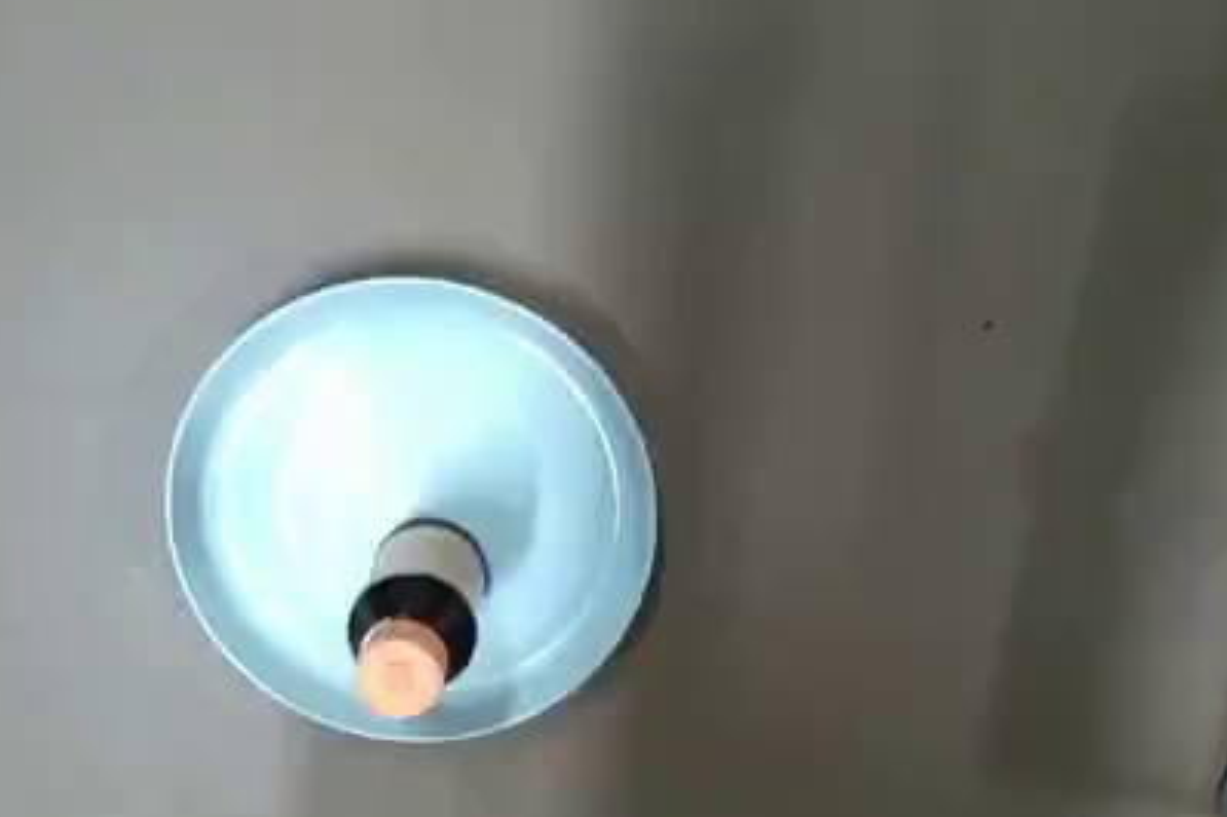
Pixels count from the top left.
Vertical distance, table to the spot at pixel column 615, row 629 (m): 0.017
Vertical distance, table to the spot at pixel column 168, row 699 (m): 0.000
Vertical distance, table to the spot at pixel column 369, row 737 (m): 0.019
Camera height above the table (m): 0.462
